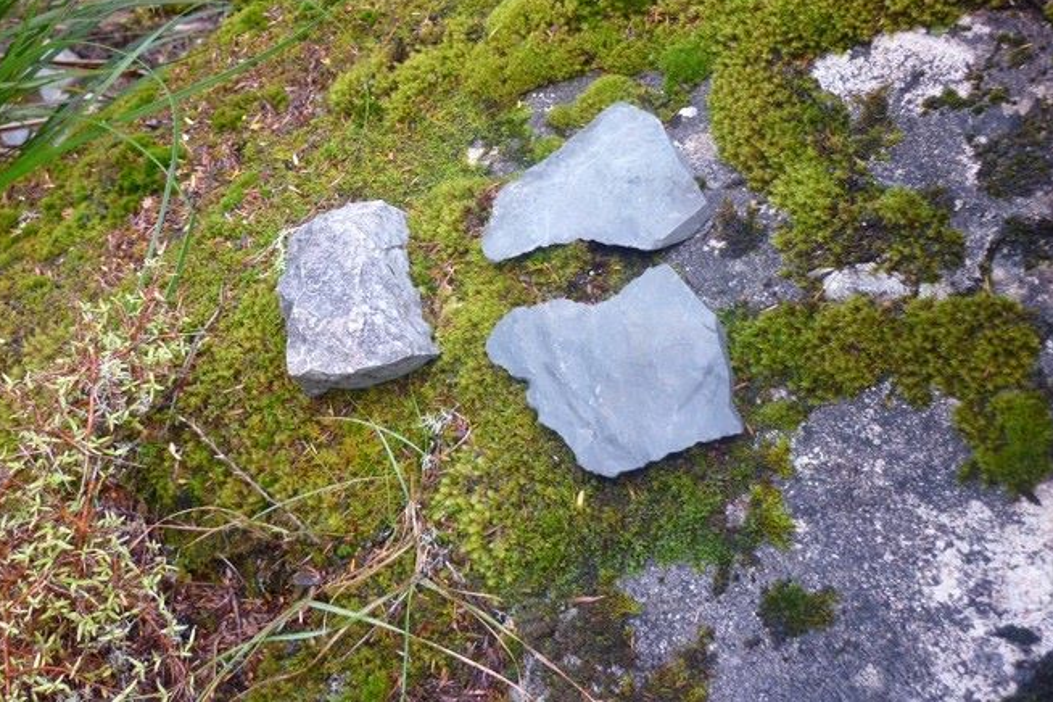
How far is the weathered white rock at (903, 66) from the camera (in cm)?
60.5
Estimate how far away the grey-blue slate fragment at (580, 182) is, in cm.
63.8
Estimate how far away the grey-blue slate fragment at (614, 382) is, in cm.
59.0
